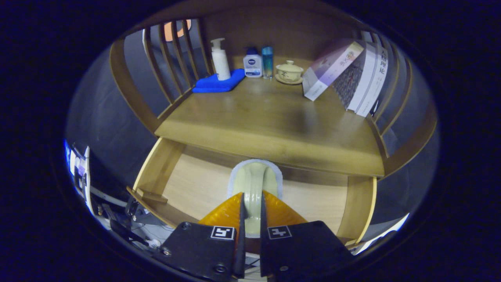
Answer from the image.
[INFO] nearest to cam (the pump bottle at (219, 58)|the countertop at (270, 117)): the countertop
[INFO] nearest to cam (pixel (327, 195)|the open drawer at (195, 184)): pixel (327, 195)
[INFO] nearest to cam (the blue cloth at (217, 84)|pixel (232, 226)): pixel (232, 226)
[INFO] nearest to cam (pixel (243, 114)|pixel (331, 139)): pixel (331, 139)
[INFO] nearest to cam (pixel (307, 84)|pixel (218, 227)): pixel (218, 227)
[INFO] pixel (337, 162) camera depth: 6.8 in
